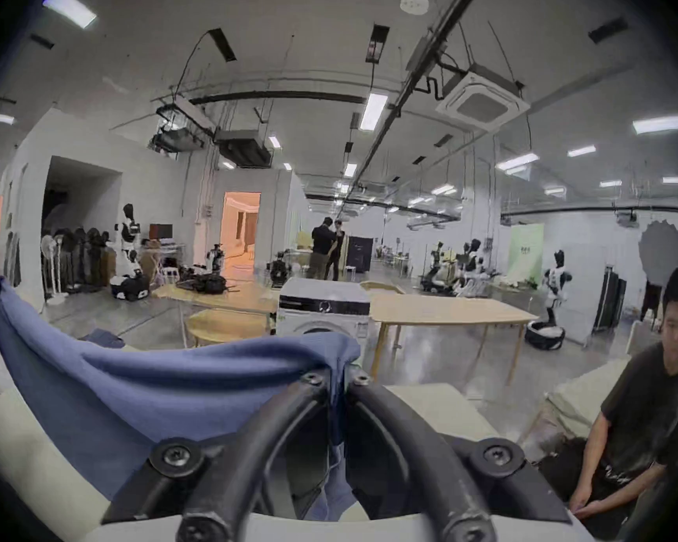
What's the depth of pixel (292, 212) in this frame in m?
6.60

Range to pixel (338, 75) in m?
3.08

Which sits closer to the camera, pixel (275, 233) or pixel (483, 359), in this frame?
pixel (483, 359)

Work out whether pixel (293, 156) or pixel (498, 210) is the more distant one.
pixel (293, 156)

